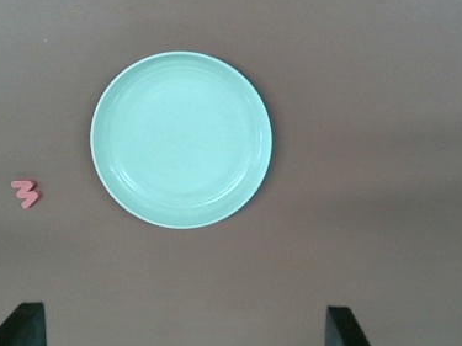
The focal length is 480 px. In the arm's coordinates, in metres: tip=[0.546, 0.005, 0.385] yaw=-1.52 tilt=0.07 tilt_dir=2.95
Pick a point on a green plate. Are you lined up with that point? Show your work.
Green plate: at (181, 139)
Going straight down, the gripper lands at: (213, 134)
Error right in the picture ≈ -0.036 m
Error up in the picture ≈ -0.006 m
Picture right, in the arm's axes = (cos(yaw), sin(yaw)) = (cos(-1.52), sin(-1.52)) = (0.051, -0.999)
Picture up, in the arm's axes = (-sin(yaw), cos(yaw)) = (0.999, 0.051)
Move = error right · picture right + error up · picture up = -0.036 · (0.051, -0.999) + (-0.006) · (0.999, 0.051) = (-0.008, 0.036) m
Target = tip + move = (0.546, 0.005) + (-0.008, 0.036) = (0.538, 0.041) m
Distance to move = √((-0.008)² + 0.036²) = 0.037 m
Lined up (within 0.02 m)? 0.037 ≥ 0.02, so no
